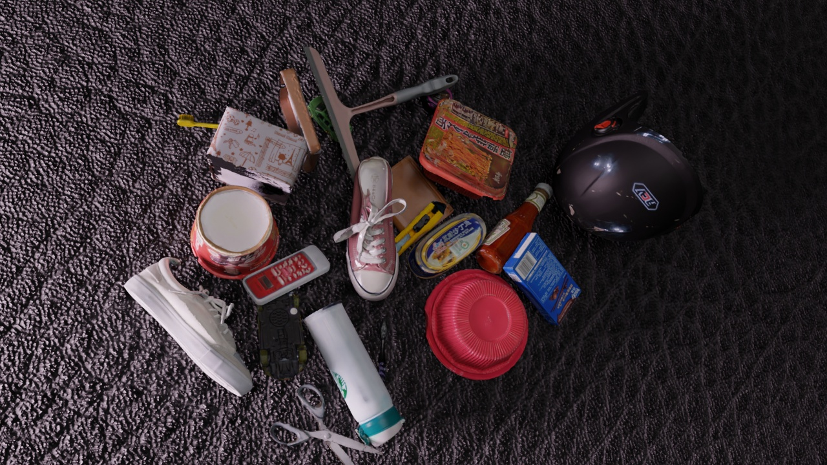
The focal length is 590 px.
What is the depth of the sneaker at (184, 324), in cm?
88.0
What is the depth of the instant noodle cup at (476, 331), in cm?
100.5
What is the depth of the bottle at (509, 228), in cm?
107.3
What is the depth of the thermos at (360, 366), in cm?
92.1
